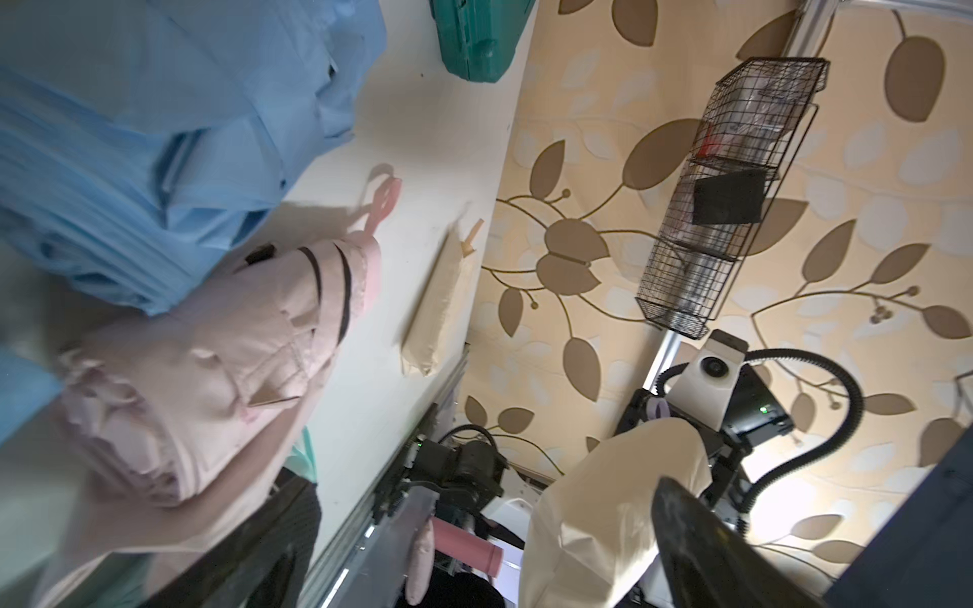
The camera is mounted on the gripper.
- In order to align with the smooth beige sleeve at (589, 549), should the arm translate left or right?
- right
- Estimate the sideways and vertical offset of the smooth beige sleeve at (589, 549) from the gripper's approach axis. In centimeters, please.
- 4.7 cm to the right and 7.4 cm down
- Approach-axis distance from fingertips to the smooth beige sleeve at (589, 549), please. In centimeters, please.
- about 2.7 cm
